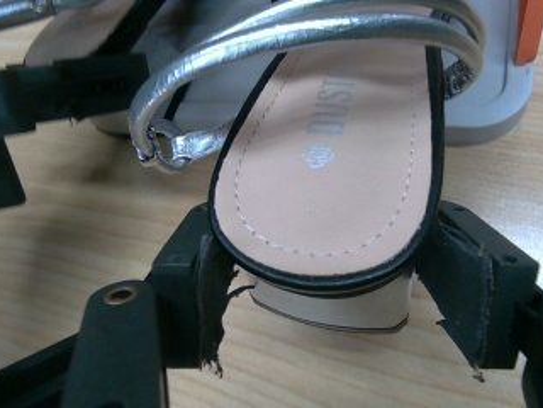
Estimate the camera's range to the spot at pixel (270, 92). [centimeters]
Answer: 10.6 cm
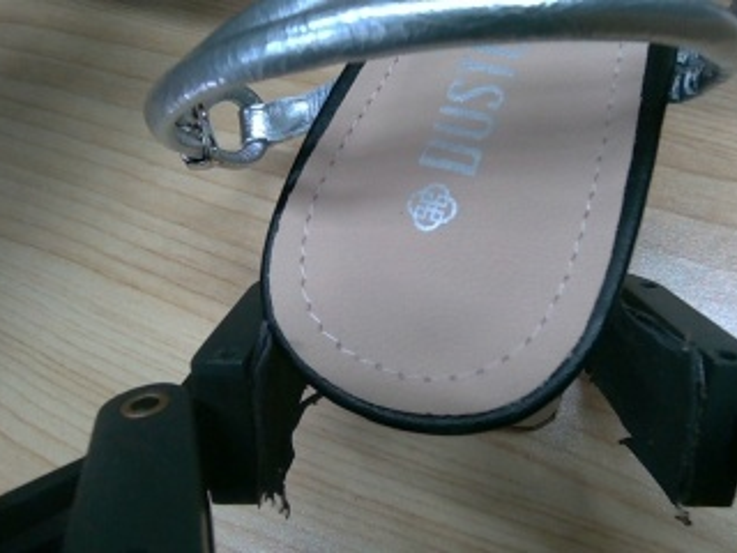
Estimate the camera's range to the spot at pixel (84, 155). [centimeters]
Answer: 16.7 cm
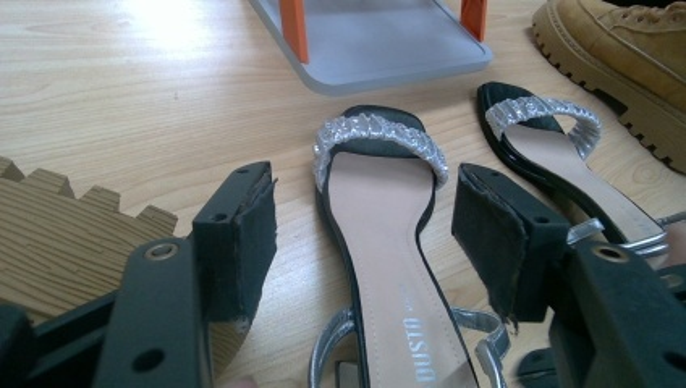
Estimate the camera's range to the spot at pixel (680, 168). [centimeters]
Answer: 38.2 cm
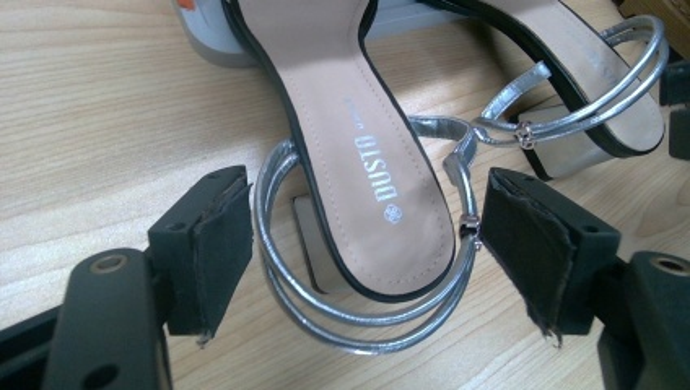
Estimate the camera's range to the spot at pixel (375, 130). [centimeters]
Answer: 14.5 cm
